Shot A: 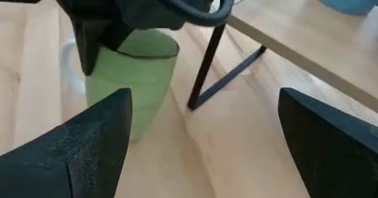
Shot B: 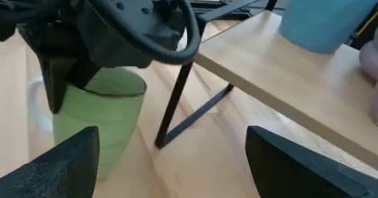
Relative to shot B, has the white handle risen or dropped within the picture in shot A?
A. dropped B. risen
B
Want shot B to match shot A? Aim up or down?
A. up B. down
B
